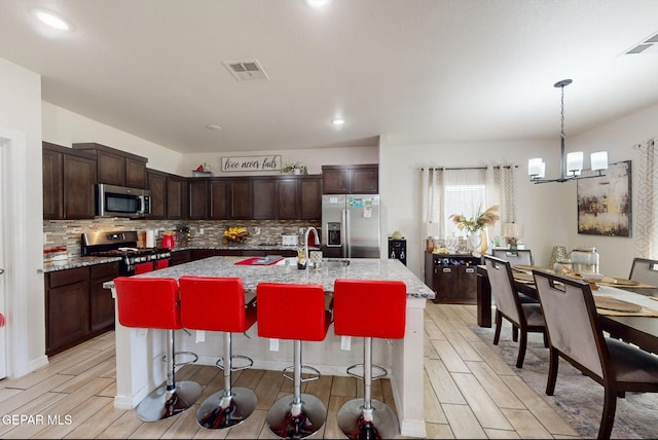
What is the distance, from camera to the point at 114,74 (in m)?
2.51

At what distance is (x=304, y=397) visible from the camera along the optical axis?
2.01 m

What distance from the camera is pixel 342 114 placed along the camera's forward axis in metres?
3.48

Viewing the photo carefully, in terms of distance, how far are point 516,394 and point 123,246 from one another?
16.0 ft

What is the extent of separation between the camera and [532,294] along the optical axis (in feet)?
7.86

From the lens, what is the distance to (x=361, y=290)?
160 cm

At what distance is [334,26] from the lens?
6.25ft

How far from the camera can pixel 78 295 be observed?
289 cm

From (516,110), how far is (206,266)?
392 cm

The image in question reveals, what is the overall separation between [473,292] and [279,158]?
13.2 ft

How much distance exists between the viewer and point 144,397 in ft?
6.68

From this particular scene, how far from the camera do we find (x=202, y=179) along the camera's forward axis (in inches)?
201

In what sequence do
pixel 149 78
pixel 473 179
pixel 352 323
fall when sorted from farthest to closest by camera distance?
pixel 473 179
pixel 149 78
pixel 352 323

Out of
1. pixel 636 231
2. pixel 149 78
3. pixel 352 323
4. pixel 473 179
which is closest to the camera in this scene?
pixel 352 323

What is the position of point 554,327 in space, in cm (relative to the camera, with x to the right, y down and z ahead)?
(164, 78, 203)

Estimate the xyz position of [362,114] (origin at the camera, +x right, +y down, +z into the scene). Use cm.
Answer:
(42, -131, 348)

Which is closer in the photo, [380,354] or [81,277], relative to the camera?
[380,354]

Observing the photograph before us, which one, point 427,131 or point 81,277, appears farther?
point 427,131

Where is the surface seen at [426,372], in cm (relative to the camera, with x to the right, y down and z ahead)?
(84, 132, 242)

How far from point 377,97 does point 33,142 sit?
10.7ft

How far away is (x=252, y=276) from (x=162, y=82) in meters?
2.09

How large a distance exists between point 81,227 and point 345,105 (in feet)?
11.8

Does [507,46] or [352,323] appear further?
[507,46]
